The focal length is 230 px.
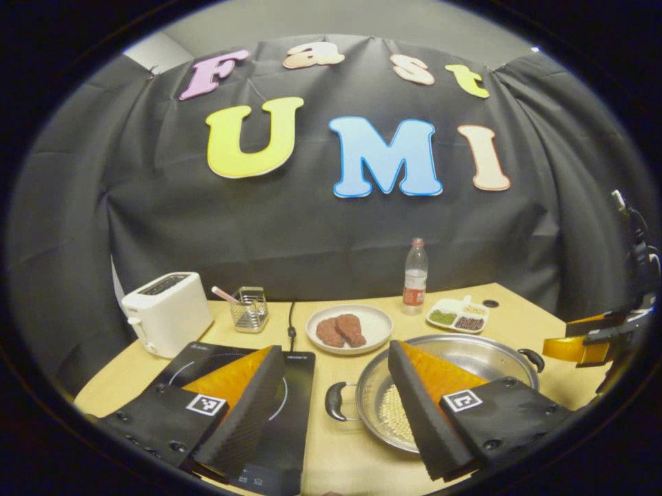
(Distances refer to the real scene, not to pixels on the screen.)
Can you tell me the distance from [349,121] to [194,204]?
0.61 metres

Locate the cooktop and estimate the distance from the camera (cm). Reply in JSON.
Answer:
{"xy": [298, 385], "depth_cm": 28.2}

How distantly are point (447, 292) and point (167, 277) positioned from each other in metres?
0.90

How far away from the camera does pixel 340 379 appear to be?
35.1 cm

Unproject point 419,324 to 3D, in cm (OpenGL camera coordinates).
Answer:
(23.5, -22.8, -51.8)

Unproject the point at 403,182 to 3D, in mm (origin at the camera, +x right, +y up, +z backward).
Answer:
(237, 244, -669)

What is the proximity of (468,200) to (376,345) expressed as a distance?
2.070 feet

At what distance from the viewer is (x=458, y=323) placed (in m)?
0.46

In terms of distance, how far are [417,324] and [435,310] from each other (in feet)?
0.24

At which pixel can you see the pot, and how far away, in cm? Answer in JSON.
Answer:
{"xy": [488, 351], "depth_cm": 29.9}

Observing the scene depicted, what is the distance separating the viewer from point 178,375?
0.26m

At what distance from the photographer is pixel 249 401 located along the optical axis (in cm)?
7.1

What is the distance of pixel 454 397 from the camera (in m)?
0.06

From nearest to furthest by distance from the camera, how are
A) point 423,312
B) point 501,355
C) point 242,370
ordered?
point 242,370 → point 501,355 → point 423,312

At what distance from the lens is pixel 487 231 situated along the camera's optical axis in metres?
0.66

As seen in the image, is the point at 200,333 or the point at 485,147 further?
the point at 485,147

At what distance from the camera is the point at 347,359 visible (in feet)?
1.36

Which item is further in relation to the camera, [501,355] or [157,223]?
[157,223]

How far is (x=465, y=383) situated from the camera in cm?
7.2
